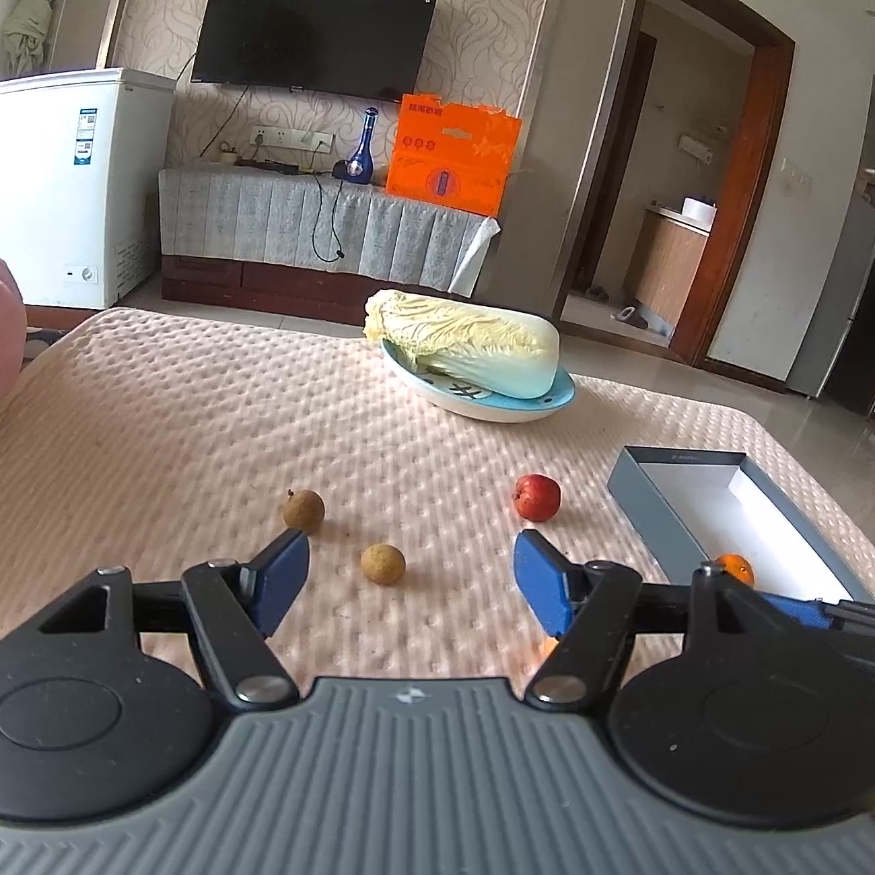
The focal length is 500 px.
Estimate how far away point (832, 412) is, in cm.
280.0
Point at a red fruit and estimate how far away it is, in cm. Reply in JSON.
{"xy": [535, 497], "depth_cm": 34.2}
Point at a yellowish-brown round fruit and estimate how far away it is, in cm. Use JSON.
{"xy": [381, 563], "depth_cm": 27.0}
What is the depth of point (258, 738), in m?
0.050
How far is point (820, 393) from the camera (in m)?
2.826
